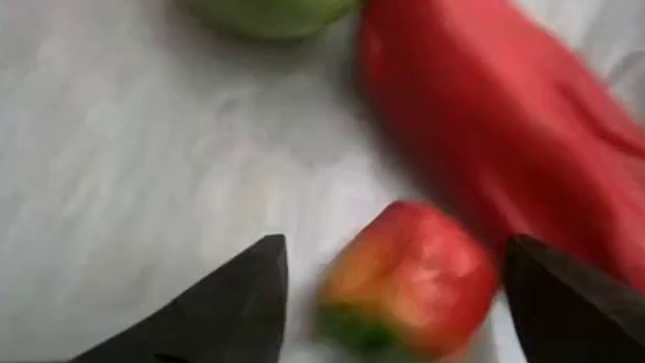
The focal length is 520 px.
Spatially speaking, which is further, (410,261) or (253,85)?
(253,85)

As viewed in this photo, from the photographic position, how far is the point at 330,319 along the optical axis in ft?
0.34

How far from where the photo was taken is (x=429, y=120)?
4.43 inches

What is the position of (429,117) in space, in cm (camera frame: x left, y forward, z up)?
(-2.3, 11.2, 1.4)

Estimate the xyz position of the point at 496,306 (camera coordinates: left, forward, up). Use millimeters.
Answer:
(-41, 119, -29)

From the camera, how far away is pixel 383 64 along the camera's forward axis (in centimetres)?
11.7

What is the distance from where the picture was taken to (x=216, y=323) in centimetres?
7.0

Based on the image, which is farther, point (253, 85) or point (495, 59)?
point (253, 85)

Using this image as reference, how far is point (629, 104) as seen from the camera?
14.7 centimetres

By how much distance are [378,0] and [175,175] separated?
0.06 m

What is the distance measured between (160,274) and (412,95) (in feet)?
0.22

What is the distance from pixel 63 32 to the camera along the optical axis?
0.13m

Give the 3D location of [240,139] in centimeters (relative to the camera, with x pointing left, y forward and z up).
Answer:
(1.9, 12.6, 1.0)

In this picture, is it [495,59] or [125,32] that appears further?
[125,32]

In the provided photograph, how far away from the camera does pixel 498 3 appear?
11.0 cm

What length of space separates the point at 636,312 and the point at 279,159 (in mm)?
81

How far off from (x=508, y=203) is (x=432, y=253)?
24 millimetres

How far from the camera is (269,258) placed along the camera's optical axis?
0.09 meters

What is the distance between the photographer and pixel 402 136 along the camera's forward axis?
0.408ft

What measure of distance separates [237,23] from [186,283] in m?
0.06

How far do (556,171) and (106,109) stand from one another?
0.10m
